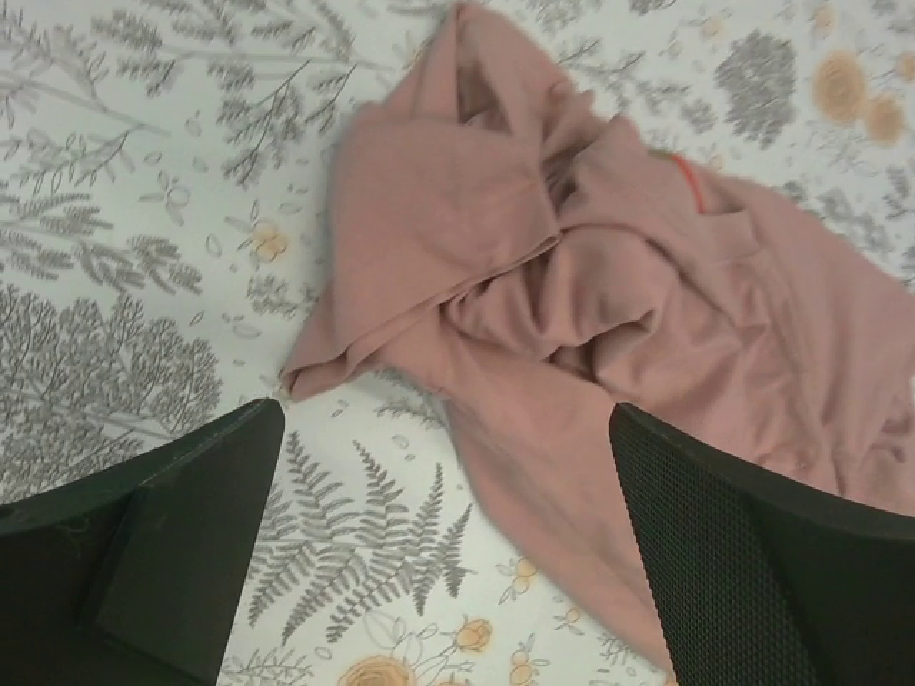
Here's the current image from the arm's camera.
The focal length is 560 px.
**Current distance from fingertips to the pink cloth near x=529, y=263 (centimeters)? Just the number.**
10.9

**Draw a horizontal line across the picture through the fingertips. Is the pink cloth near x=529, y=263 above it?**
yes

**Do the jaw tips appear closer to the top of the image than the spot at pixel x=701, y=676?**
yes

